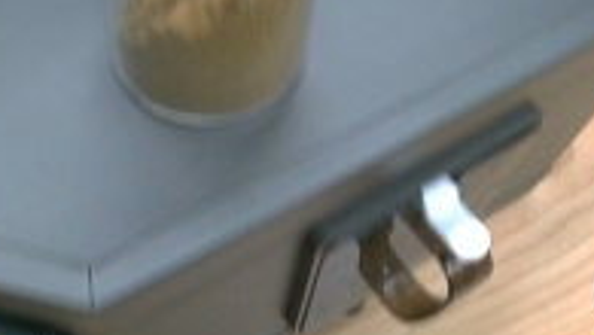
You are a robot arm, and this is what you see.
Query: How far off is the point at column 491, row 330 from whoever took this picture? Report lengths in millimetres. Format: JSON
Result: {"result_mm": 254}
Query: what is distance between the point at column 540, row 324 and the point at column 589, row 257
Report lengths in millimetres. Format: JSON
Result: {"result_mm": 38}
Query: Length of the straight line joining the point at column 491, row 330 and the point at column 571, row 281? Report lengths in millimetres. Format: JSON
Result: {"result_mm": 40}
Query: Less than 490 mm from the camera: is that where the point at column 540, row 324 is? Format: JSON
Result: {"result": true}
